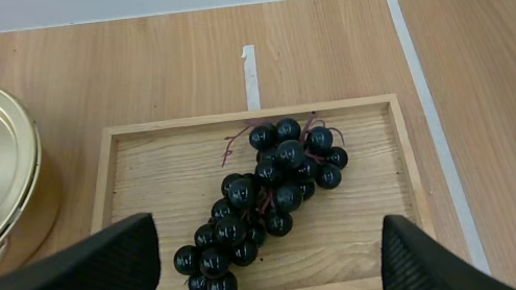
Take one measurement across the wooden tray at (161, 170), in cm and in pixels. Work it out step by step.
Real span ≈ 26.0 cm
Opposite edges: (92, 230), (421, 186)
Apparent span = sqrt((421 - 92)^2 + (230 - 186)^2) = 332 px
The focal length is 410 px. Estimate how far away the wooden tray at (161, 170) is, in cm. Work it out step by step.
Distance from the camera = focal length * real span / apparent span = 410 * 26.0 / 332 = 32.1 cm
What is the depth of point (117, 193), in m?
0.338
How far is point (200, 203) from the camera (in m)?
0.334
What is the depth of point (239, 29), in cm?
43.1
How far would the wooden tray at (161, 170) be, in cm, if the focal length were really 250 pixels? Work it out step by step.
Distance from the camera = focal length * real span / apparent span = 250 * 26.0 / 332 = 19.6 cm
